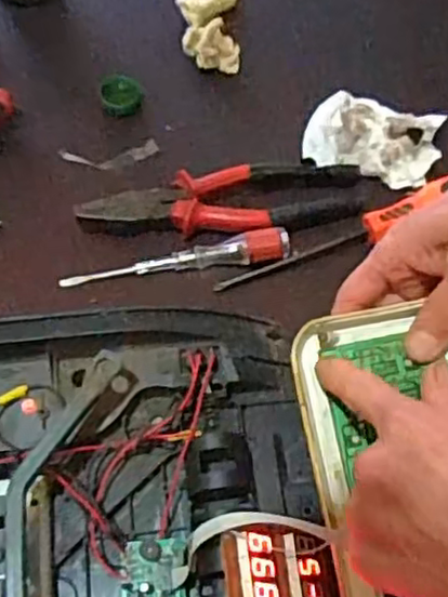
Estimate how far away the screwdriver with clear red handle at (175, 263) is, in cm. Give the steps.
Edges: (59, 288), (287, 231)
True size across the line of sight ≈ 16.9 cm
Size in pixels = √((287 − 59)² + (288 − 231)²) = 235 px
Focal length ≈ 730 px
Depth = focal length × true size ÷ size in pixels = 730 × 16.9 ÷ 235 = 52.5 cm
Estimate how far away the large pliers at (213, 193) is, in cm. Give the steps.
Edges: (78, 222), (364, 180)
True size across the line of sight ≈ 21.5 cm
Size in pixels = √((364 − 78)² + (222 − 180)²) = 289 px
Depth = focal length × true size ÷ size in pixels = 730 × 21.5 ÷ 289 = 54.3 cm
